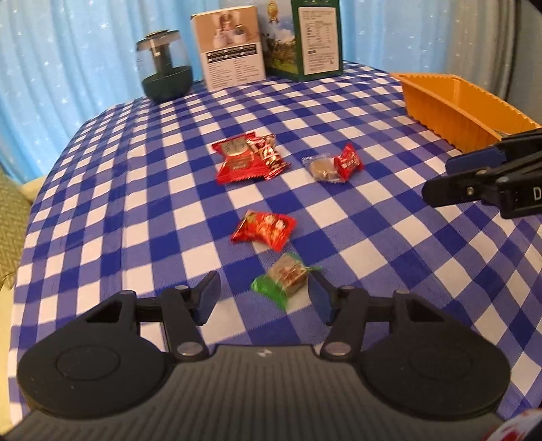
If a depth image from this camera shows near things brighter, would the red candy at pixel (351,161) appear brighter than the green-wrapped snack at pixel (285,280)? no
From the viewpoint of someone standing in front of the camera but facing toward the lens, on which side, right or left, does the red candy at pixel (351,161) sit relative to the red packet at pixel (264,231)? left
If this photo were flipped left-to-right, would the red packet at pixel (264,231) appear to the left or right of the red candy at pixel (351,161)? right
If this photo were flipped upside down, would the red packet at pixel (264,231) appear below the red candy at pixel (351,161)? no
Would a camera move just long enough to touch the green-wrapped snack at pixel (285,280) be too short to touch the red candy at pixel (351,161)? yes
